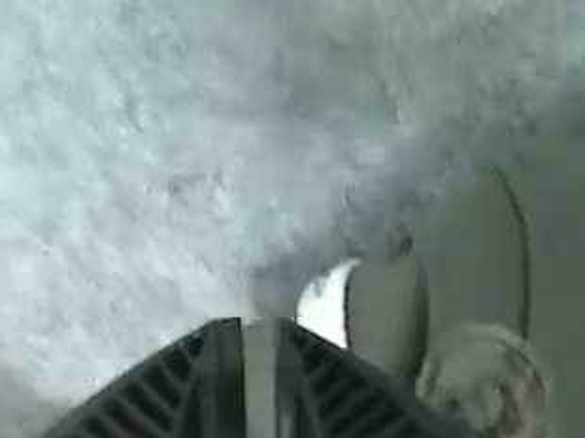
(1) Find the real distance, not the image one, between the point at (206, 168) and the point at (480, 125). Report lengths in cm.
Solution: 5.5
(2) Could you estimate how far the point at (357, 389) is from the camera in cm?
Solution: 11.4
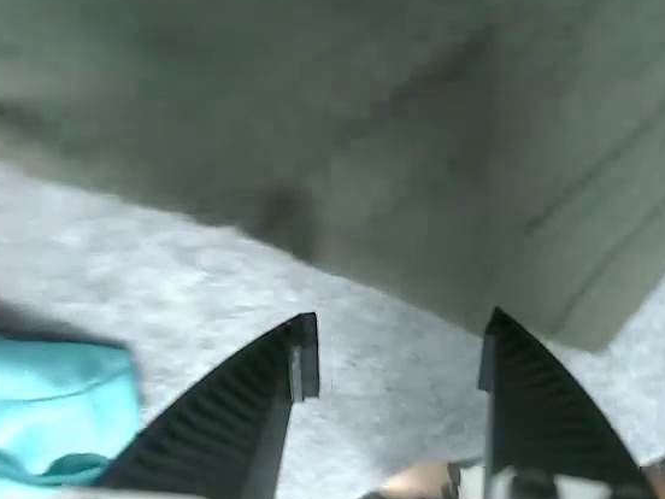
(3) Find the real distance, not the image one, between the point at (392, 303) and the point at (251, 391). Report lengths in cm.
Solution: 6.1
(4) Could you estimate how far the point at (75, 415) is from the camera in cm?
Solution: 14.9
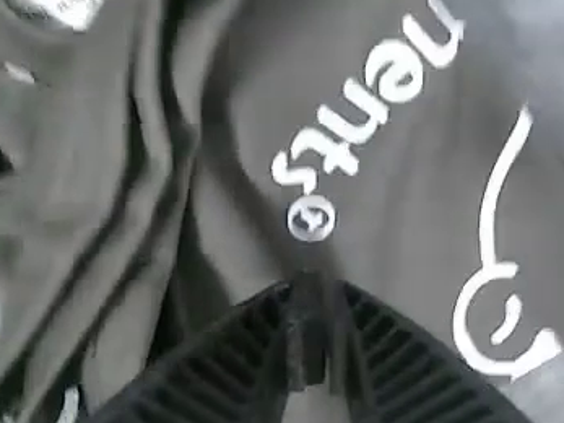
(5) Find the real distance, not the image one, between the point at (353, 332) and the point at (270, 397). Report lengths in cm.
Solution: 1.7
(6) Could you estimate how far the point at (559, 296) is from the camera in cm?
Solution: 19.2
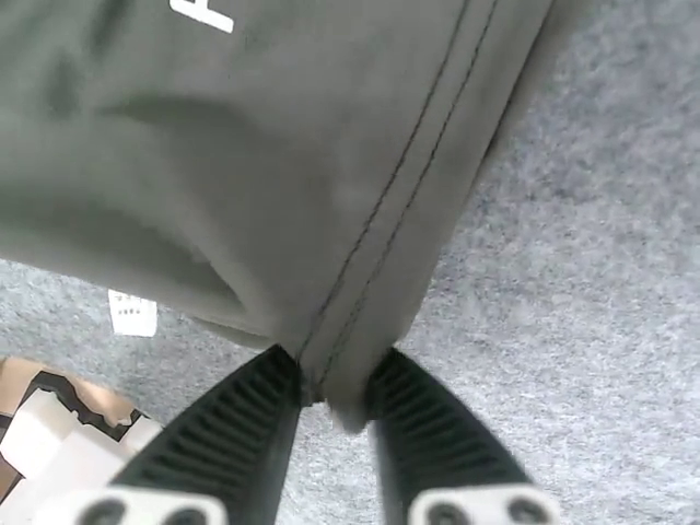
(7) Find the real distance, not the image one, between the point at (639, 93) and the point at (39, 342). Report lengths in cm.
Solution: 25.3
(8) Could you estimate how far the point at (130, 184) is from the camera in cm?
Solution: 15.1
